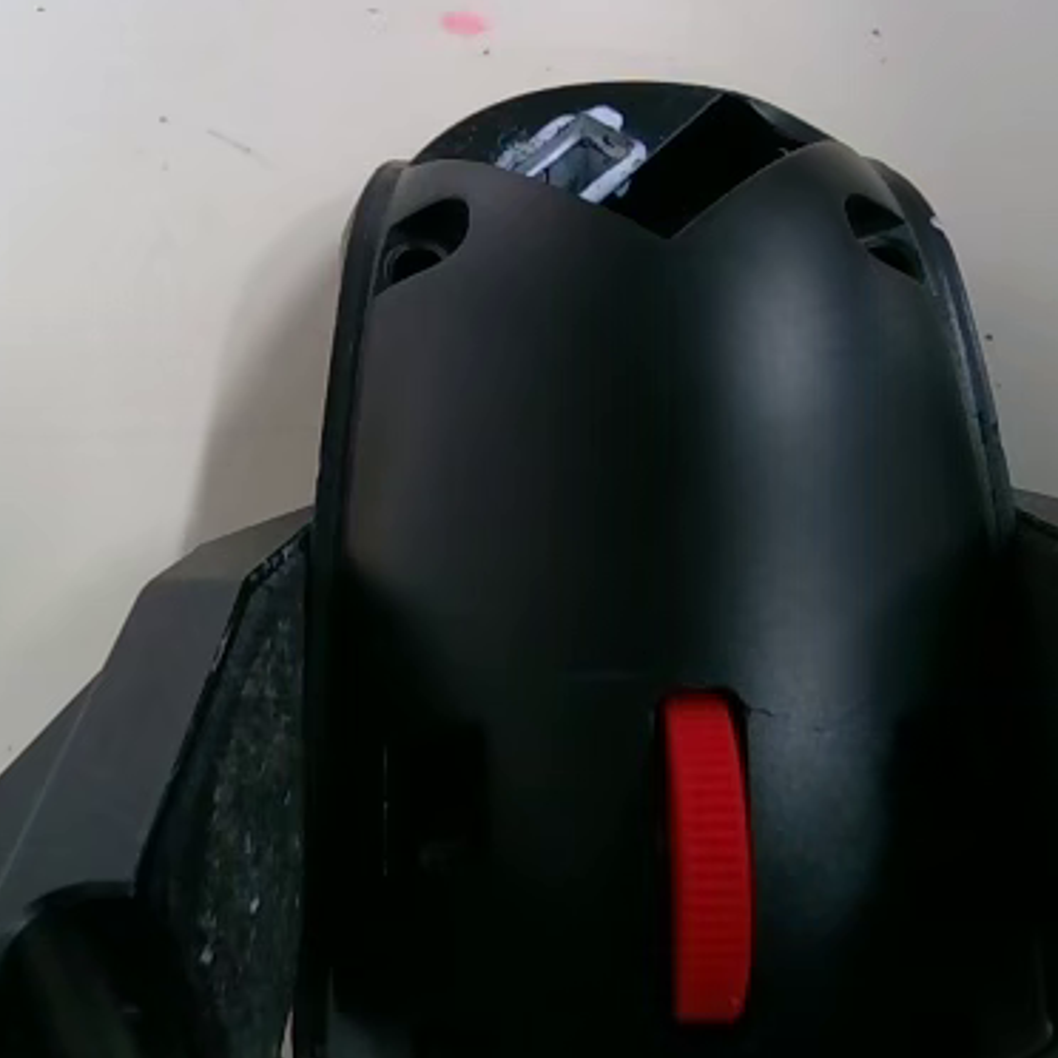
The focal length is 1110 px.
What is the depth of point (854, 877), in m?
0.074
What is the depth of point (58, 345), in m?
0.123
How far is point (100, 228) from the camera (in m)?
0.131
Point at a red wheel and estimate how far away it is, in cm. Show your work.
Location: (703, 894)
Endpoints: (705, 694), (716, 1021)
Apparent span = √((716 - 705)² + (1021 - 694)²) = 327 px
Actual span ≈ 2.0 cm
Depth = focal length × actual span / apparent span = 1110 × 2.0 / 327 = 6.8 cm
